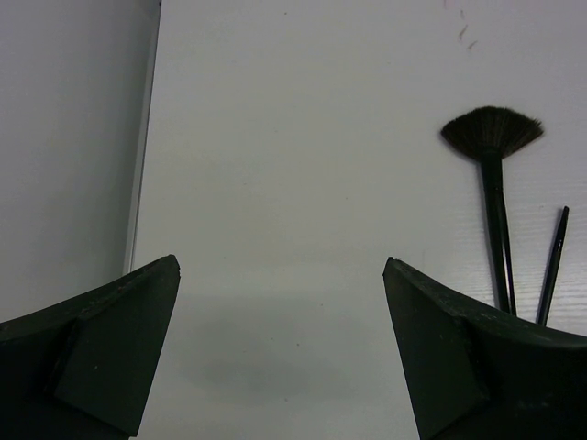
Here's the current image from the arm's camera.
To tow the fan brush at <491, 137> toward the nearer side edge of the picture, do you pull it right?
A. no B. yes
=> B.
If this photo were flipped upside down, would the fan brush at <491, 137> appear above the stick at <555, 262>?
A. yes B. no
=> B.
